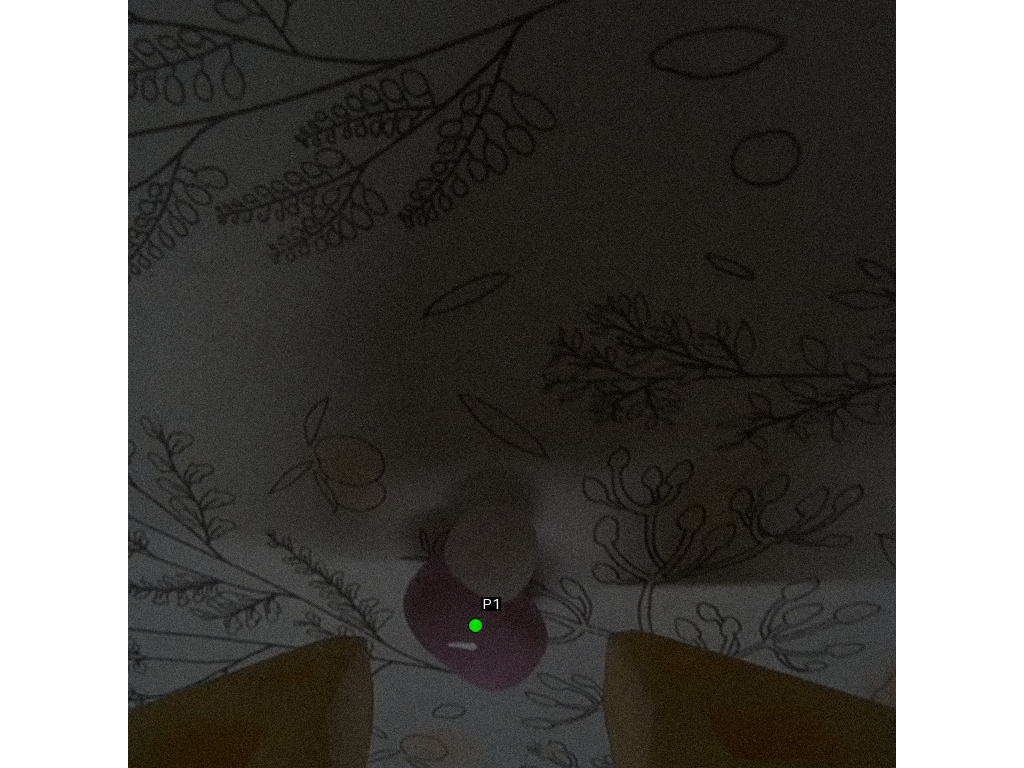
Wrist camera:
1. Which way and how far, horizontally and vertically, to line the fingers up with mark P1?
2 mm to the left, 2 mm up.
